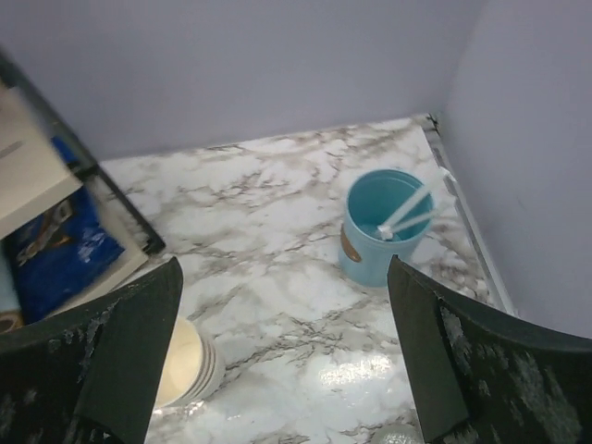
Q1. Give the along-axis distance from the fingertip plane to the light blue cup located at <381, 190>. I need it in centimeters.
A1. 27.2 centimeters in the pointing direction.

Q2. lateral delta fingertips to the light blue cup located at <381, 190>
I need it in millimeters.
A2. Maybe 121 millimeters right.

